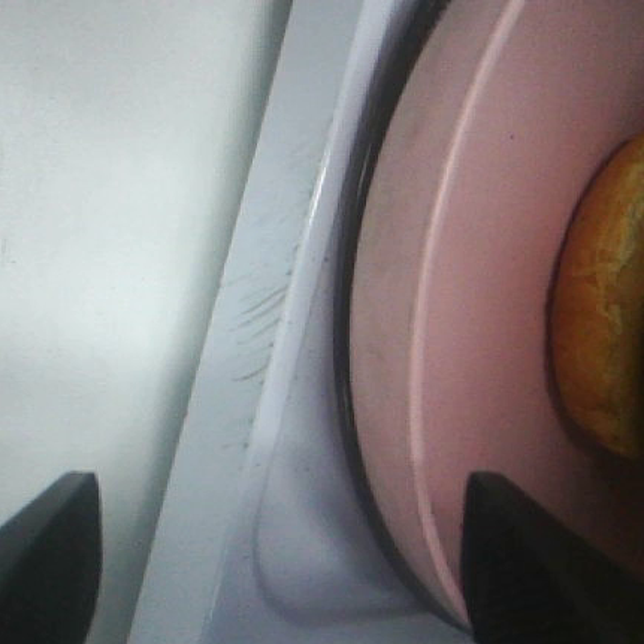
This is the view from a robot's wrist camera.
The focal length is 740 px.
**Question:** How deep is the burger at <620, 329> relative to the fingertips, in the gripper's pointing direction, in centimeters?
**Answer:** About 8.5 cm, forward only.

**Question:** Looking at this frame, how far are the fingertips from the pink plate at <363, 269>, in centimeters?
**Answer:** 5.5 cm away.

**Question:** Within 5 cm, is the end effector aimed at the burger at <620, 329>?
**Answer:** No

